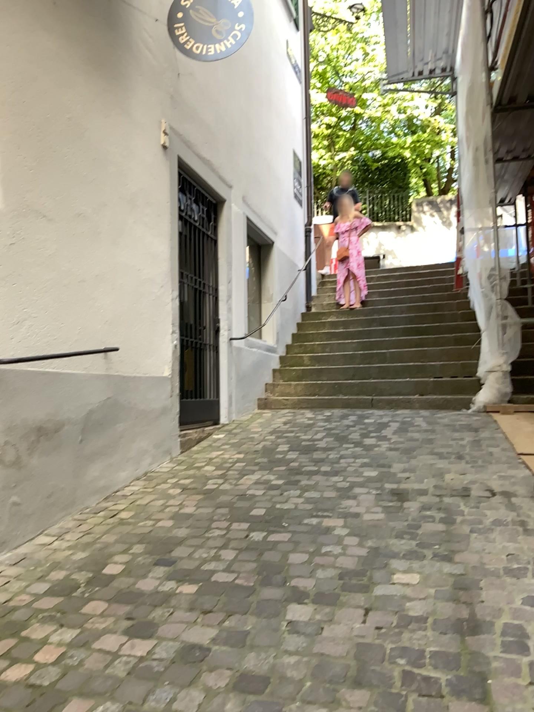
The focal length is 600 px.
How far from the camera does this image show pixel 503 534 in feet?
8.27

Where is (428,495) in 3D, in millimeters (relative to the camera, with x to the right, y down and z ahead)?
(828, 730, 3078)

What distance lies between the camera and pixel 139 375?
393 cm

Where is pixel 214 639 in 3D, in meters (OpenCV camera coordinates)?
(-0.17, 0.88, 1.84)

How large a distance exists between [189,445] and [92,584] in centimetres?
253

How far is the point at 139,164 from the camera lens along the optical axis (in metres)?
4.01

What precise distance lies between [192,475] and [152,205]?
189cm

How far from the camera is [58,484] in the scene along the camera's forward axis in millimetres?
3037

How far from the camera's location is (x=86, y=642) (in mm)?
1878

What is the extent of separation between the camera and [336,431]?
15.9 feet

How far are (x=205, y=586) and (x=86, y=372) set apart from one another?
5.19 feet

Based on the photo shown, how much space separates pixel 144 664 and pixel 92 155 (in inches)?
109

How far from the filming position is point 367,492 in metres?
3.19

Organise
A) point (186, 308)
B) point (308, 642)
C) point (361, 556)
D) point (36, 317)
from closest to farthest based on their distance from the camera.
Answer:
point (308, 642) < point (361, 556) < point (36, 317) < point (186, 308)

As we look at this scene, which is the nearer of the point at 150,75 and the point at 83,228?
the point at 83,228

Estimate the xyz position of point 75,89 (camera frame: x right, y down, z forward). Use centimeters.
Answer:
(-107, -147, 331)

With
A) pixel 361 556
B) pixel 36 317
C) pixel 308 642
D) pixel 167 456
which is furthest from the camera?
pixel 167 456

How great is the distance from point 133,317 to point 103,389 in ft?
1.93

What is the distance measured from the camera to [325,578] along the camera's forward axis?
2.21 metres

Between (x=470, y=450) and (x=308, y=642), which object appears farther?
(x=470, y=450)

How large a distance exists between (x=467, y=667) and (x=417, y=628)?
22 centimetres

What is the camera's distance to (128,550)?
8.52 feet

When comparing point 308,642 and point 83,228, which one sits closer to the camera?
point 308,642
